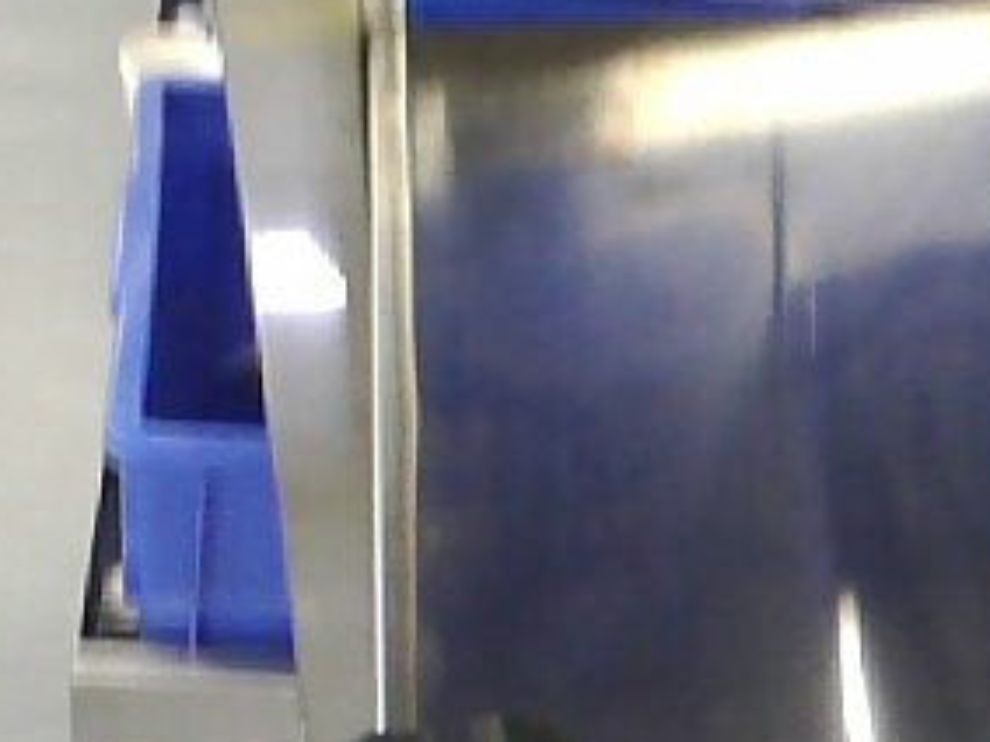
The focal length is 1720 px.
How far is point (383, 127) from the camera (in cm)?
53.3
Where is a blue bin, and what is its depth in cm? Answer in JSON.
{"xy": [208, 554], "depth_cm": 91.7}
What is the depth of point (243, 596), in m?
0.970
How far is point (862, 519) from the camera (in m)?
0.405
